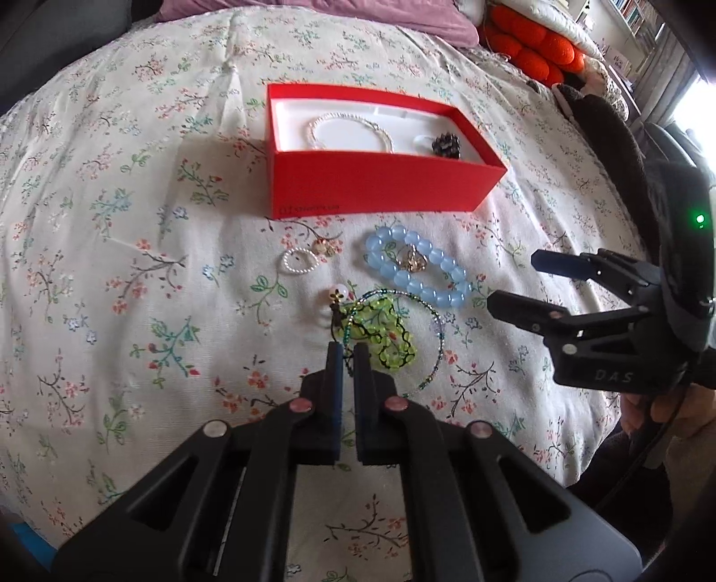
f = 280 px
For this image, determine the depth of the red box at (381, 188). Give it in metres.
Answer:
~0.176m
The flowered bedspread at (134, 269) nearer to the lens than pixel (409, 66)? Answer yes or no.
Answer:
Yes
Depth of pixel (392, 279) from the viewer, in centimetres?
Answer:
~18.2cm
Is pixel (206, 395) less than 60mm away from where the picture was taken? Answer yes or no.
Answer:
No
